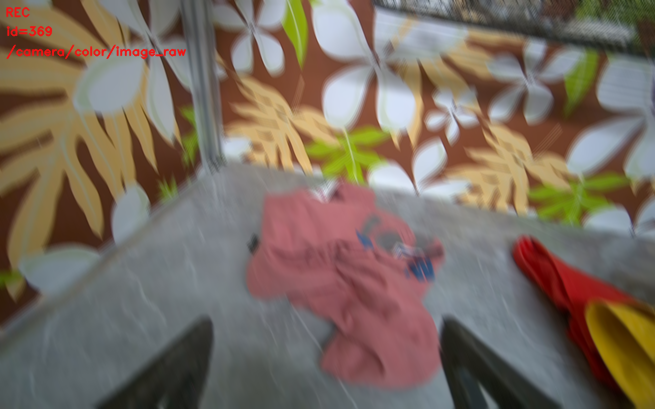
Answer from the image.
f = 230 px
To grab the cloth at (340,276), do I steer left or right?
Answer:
Right
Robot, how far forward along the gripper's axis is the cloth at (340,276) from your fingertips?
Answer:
11.4 cm
